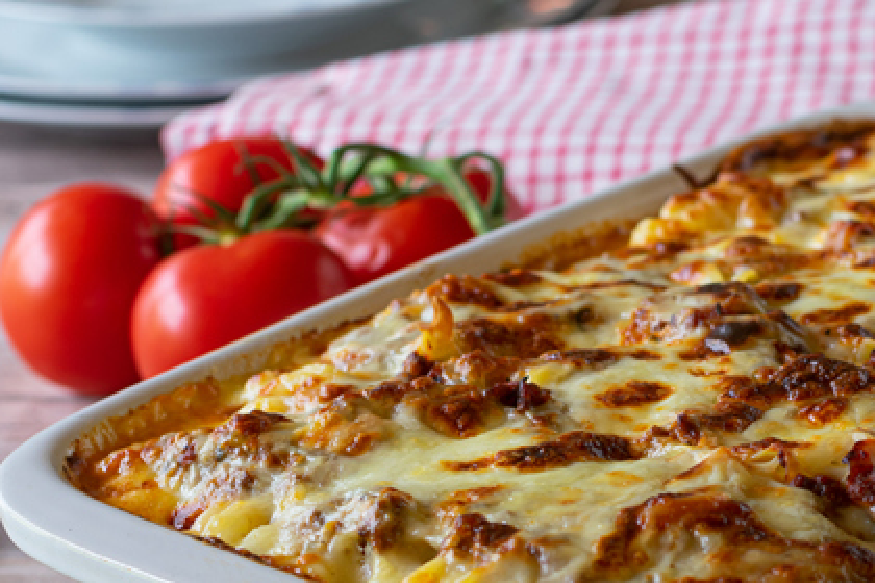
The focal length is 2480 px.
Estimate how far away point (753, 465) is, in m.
0.436
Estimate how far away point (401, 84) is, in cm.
74.5
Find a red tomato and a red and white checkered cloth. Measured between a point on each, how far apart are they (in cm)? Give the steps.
Red tomato: pixel (228, 294), depth ≈ 57.6 cm
Red and white checkered cloth: pixel (676, 73), depth ≈ 75.3 cm
Offset across the image ≈ 12.4 cm
Depth offset = 75.3 − 57.6 = 17.7 cm
Total distance = √(offset across the image² + depth offset²) = √(12.4² + 17.7²) = 21.6 cm
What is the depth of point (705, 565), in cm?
41.3
